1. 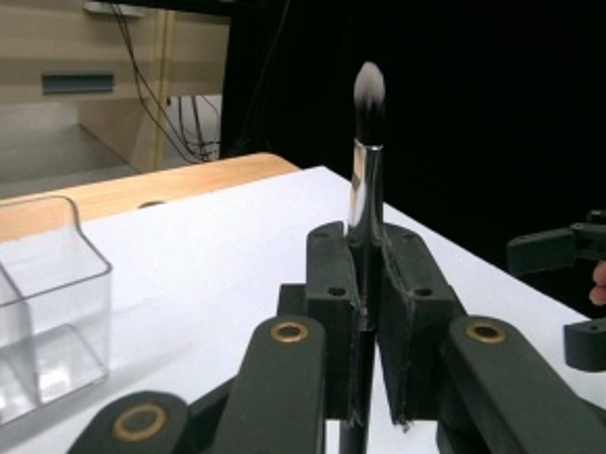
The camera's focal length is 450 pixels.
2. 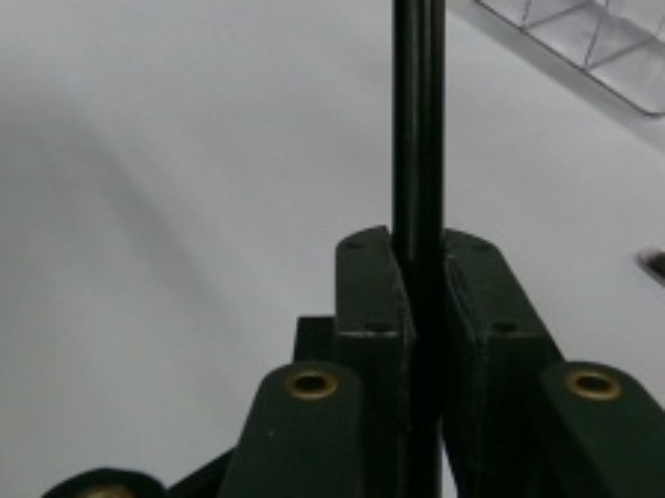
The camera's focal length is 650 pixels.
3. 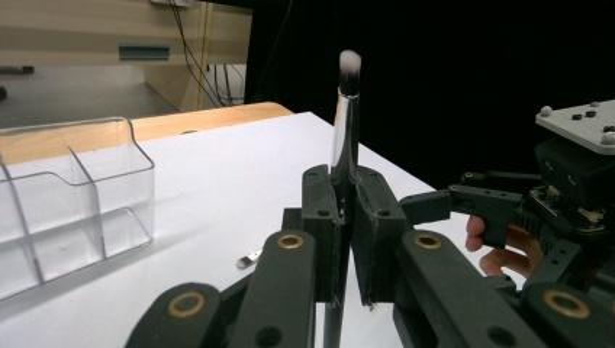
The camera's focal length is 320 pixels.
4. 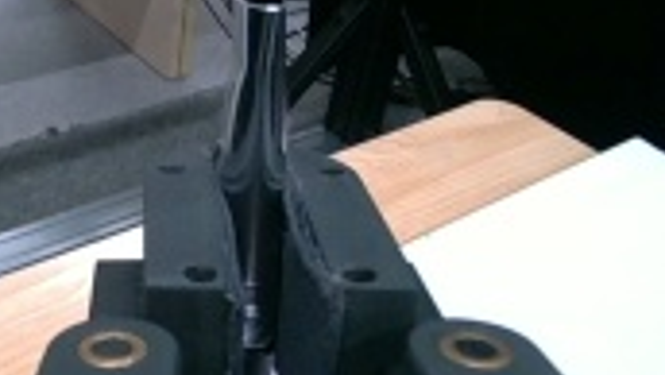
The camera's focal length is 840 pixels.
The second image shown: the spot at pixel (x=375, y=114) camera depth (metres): 0.283
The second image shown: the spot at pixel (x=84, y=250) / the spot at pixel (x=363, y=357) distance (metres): 0.184
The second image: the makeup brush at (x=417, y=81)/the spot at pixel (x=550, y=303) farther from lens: spot at pixel (x=550, y=303)
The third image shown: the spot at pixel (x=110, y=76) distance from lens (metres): 1.922
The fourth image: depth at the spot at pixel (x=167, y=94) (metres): 1.684
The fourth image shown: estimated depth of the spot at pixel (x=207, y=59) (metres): 1.805
